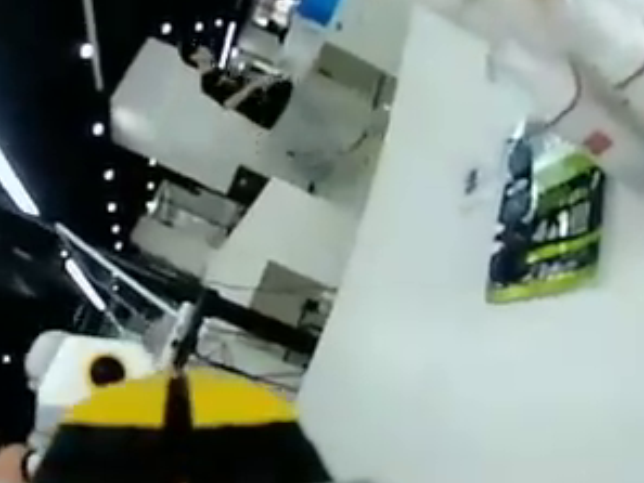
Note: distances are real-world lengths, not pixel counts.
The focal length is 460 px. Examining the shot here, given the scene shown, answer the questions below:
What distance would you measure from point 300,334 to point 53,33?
330.4 centimetres

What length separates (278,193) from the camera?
220.7cm

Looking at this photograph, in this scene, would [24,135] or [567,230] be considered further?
[24,135]

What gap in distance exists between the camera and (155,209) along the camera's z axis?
5.15m

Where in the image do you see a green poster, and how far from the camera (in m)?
(547, 222), 0.293 m

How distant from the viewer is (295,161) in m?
4.31

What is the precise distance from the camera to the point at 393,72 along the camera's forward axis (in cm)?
296.3

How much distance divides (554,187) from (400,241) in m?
0.25

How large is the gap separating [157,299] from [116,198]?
5.05 m

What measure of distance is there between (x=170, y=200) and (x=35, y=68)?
246.4cm

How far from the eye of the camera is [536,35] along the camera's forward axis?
18.1 cm

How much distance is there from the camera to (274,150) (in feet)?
14.02

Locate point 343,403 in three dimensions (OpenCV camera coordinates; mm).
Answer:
(32, 173, 467)

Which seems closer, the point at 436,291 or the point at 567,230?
the point at 567,230

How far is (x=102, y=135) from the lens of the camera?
4.57 metres

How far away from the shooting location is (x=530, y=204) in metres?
0.32

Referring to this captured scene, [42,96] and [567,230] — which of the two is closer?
[567,230]

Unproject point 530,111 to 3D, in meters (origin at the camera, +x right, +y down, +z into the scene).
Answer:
(0.188, -0.100, 0.355)
